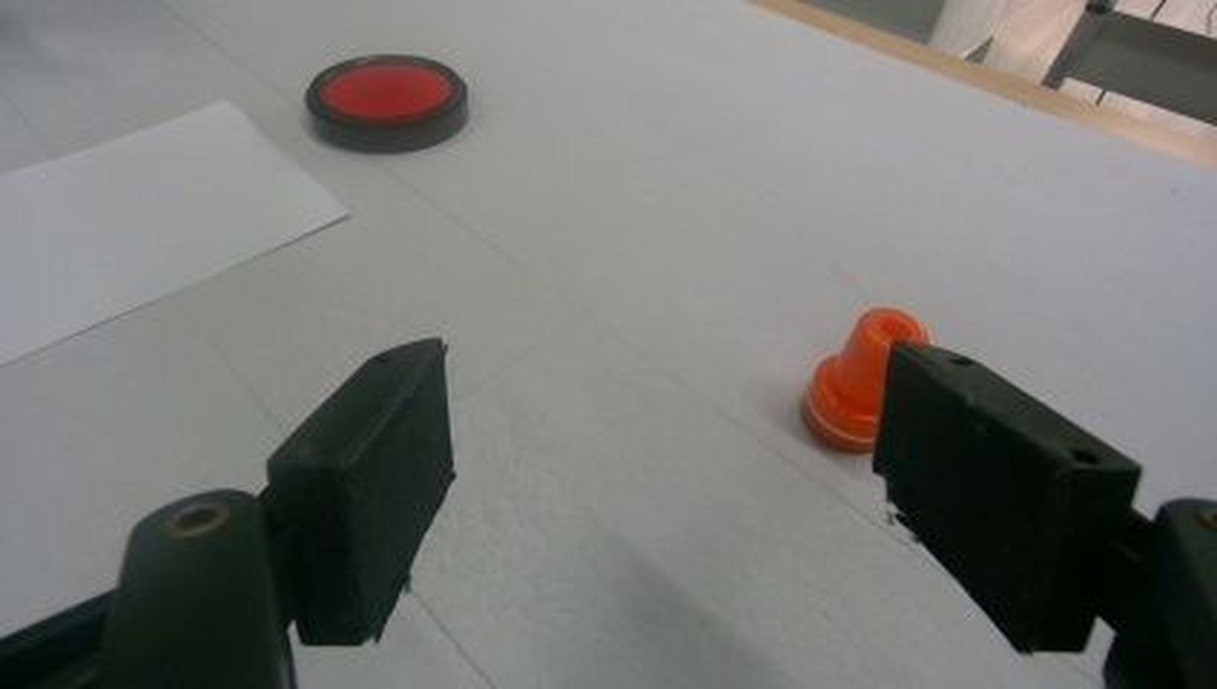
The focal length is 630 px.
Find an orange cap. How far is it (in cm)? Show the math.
Pixel: (842, 397)
Endpoints: (827, 443), (892, 312)
Size in the image = sqrt((892 - 827)^2 + (443 - 312)^2) = 146 px
Real size ≈ 3.9 cm
Distance from the camera = focal length * real size / size in the image = 630 * 3.9 / 146 = 16.8 cm
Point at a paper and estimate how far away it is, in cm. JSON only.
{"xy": [150, 211], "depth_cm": 22.5}
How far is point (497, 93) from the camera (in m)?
0.304
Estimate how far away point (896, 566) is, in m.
0.151
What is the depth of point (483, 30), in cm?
35.8
